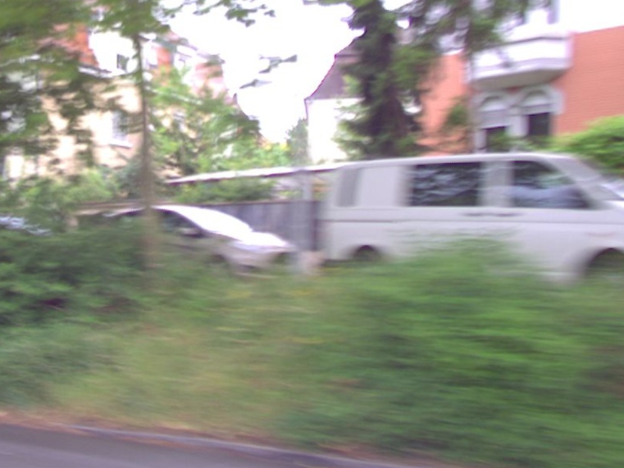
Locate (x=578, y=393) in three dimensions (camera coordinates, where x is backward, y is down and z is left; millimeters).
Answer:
(-6651, 1162, -1918)

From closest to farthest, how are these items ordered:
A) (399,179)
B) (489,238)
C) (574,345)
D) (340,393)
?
(574,345) < (340,393) < (489,238) < (399,179)

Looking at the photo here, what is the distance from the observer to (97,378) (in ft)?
29.9

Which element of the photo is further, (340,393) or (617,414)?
(340,393)

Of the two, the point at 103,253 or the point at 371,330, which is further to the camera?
the point at 103,253

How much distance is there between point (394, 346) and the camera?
24.1 ft

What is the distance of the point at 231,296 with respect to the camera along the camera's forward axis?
10539mm

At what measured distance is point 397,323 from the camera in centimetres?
817

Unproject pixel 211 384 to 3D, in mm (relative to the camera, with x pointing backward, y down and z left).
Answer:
(-8462, 1528, 1031)

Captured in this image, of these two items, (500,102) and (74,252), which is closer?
(74,252)

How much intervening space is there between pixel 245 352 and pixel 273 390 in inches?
32.2

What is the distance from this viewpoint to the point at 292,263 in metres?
11.1

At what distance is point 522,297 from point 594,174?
14.5 feet

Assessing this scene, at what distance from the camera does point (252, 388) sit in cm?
831

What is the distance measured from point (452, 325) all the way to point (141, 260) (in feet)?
20.4

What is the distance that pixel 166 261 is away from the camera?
1166 cm

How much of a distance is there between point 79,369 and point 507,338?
16.6ft

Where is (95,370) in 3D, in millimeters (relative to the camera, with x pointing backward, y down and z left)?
(-9241, 1560, 2497)

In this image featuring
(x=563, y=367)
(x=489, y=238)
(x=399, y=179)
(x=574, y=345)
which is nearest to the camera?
(x=574, y=345)

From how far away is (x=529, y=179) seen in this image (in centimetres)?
1187

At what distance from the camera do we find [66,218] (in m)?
11.9

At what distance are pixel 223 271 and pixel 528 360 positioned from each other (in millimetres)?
5694

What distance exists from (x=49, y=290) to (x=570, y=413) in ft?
21.5
